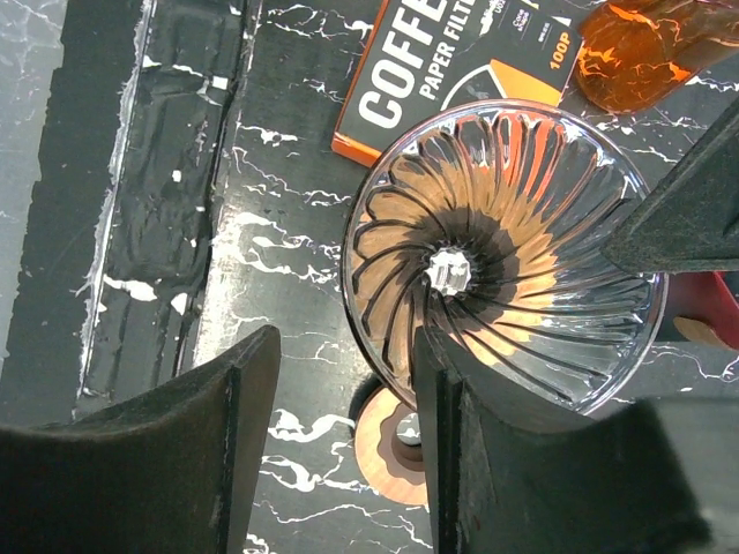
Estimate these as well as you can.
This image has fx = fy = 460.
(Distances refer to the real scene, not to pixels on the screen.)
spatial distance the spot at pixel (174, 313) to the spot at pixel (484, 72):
27.8cm.
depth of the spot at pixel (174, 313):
34.0cm.
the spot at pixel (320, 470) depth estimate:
35.8cm.
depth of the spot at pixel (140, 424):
6.5cm.
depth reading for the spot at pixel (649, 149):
37.4cm.
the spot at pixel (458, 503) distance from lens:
8.2cm.
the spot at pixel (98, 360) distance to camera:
33.5cm.
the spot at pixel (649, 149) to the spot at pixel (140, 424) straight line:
42.8cm.
